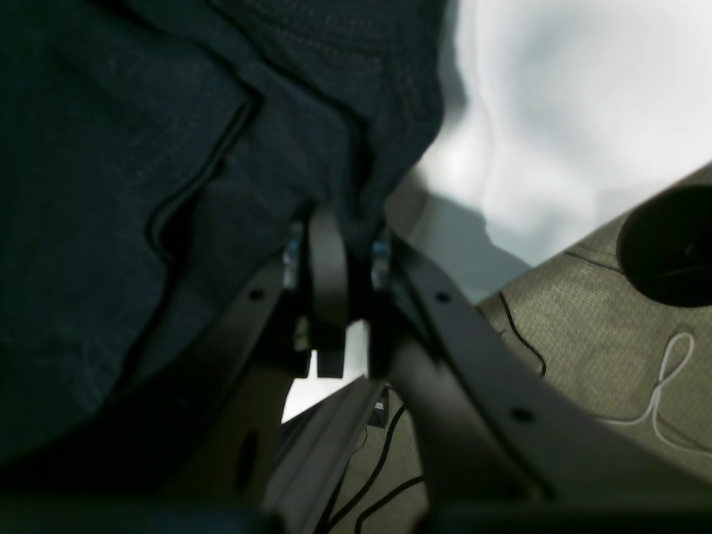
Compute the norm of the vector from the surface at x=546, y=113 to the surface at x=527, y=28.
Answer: They're about 2.4 centimeters apart.
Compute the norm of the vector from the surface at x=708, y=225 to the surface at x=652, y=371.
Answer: They're about 30.1 centimeters apart.
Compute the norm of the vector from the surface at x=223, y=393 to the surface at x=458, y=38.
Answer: They're about 11.8 centimeters apart.
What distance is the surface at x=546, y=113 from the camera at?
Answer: It's 12.2 centimeters away.
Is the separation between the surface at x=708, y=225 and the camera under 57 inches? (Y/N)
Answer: Y
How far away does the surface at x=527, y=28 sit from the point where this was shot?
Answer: Approximately 11.7 centimeters.
